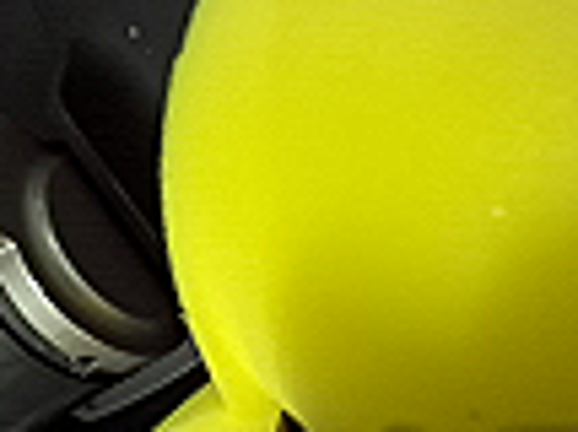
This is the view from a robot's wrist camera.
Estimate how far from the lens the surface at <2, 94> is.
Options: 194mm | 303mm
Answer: 303mm
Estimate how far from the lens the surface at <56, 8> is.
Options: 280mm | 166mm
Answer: 280mm
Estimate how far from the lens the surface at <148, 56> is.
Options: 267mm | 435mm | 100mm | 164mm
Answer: 267mm
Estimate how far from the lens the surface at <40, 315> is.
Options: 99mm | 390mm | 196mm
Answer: 196mm
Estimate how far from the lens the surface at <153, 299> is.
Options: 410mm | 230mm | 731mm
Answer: 230mm
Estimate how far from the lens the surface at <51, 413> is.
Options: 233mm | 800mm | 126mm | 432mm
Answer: 233mm
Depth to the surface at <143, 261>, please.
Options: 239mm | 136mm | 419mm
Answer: 239mm
